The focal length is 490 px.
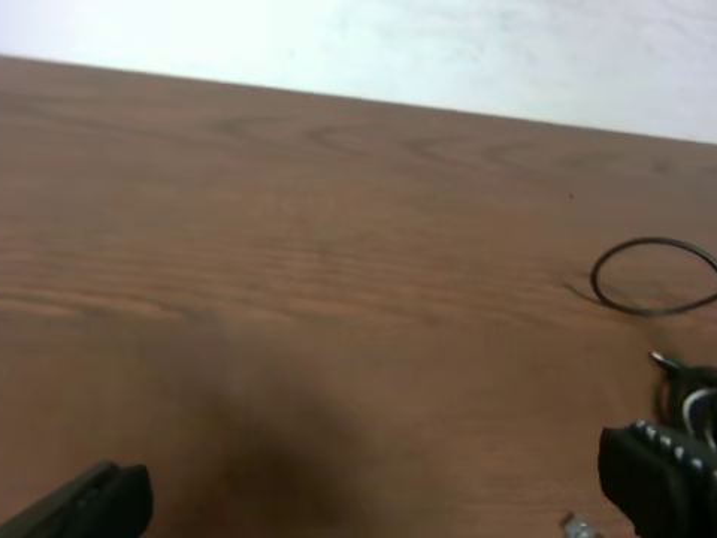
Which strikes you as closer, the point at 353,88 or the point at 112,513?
the point at 112,513

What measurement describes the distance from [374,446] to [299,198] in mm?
215

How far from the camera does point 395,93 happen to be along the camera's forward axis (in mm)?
592

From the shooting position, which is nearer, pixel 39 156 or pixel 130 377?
pixel 130 377

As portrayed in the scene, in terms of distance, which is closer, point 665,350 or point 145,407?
point 145,407

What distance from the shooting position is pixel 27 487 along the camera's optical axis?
22.2 centimetres

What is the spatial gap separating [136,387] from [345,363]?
4.75 inches

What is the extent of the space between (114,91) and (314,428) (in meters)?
0.37

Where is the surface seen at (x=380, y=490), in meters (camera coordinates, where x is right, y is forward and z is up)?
(0.012, 0.257, -0.118)

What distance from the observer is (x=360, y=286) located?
0.35 metres

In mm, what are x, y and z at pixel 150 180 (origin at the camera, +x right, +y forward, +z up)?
(-162, 380, 69)

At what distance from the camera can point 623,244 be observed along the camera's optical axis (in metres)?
0.46

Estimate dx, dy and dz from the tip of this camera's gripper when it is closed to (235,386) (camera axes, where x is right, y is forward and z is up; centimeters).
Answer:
(-7.1, 18.4, -3.3)

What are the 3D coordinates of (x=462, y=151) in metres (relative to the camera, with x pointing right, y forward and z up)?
(0.111, 0.518, 0.125)

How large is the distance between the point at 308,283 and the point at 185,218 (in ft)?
0.34

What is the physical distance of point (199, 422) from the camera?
261 mm

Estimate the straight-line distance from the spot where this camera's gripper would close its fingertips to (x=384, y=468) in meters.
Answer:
0.19

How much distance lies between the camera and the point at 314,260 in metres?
0.36

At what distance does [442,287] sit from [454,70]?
1.081 ft

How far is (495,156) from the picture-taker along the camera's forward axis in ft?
1.73

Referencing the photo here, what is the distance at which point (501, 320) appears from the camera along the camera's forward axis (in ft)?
1.19

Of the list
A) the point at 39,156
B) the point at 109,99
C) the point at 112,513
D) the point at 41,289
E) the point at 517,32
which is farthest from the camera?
the point at 517,32

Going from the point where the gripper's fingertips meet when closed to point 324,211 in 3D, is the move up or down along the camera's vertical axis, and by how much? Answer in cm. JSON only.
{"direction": "up", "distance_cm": 8.2}

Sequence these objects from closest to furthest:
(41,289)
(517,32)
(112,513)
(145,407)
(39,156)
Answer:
(112,513) < (145,407) < (41,289) < (39,156) < (517,32)

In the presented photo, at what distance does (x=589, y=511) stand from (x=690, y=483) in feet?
0.81

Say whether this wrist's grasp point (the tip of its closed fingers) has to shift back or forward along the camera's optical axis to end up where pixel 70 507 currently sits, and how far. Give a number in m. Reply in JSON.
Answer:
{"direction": "back", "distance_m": 0.022}

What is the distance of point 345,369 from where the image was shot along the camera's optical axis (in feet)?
0.99
